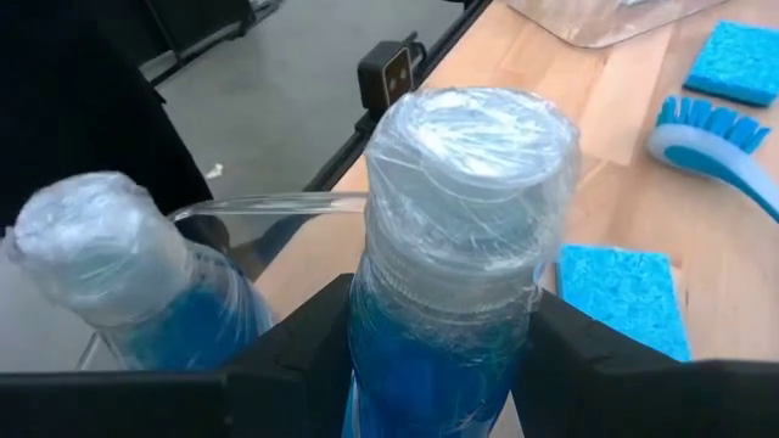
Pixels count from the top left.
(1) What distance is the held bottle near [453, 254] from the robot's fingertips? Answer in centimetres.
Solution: 4.1
